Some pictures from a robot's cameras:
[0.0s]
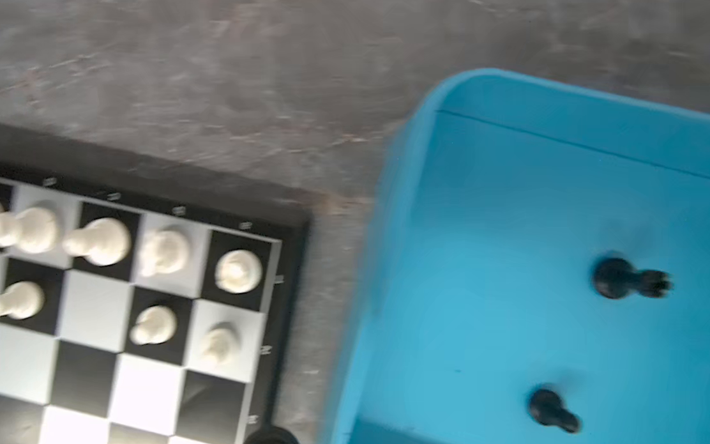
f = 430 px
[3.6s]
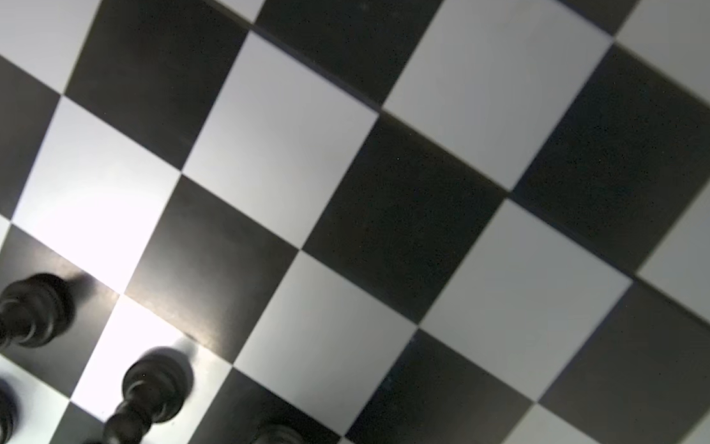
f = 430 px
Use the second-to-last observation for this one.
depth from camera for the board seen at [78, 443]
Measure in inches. Around 6.9 in
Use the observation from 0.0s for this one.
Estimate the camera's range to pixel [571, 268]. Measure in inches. Around 8.9 in
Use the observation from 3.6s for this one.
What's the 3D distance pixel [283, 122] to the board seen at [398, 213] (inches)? Around 1.2 in
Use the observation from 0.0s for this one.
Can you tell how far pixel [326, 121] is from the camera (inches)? Around 8.4 in
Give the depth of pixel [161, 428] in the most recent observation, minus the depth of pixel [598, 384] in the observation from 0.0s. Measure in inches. -5.0 in
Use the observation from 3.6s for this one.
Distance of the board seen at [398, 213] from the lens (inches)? Around 3.8 in
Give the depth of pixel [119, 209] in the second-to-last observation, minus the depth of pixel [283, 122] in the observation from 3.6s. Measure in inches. 3.5 in
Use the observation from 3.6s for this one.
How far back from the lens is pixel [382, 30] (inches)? Around 3.7 in
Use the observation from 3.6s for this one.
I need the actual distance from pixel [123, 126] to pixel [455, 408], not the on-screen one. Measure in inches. Around 3.8 in
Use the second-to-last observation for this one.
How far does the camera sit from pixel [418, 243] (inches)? Around 8.5 in
